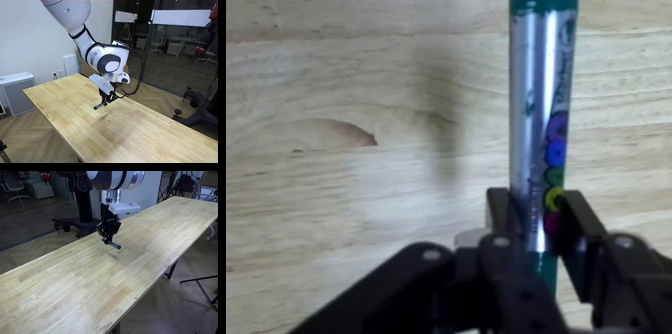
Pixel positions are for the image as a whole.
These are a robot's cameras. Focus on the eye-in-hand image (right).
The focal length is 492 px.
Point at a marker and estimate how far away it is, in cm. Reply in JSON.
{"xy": [541, 95], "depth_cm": 15.0}
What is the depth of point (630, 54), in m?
0.251
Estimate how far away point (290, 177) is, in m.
0.234
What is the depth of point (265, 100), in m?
0.222
